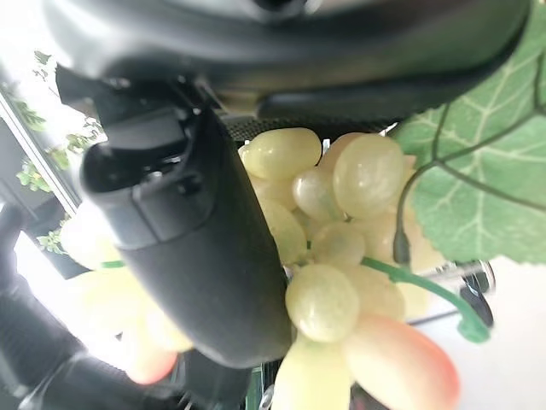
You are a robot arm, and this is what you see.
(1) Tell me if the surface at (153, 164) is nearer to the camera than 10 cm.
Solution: yes
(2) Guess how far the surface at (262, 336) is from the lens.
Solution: The camera is 8.2 cm from the surface at (262, 336).
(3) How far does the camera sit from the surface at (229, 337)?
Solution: Estimated at 7.8 cm.
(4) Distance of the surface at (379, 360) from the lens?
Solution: Looks like 7.9 cm.
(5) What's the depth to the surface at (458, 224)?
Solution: It's 9.5 cm away.
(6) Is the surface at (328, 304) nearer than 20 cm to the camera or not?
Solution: yes
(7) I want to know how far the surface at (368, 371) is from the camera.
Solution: 8.2 cm.
